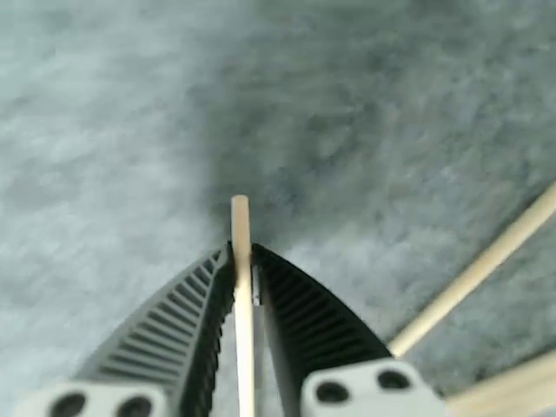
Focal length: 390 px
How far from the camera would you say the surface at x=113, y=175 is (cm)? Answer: 11.8 centimeters
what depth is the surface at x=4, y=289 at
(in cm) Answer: 13.9 centimeters
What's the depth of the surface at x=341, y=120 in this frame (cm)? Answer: 11.3 centimeters
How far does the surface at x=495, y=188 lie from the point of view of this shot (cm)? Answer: 12.5 centimeters
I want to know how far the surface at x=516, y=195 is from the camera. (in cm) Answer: 12.6 centimeters
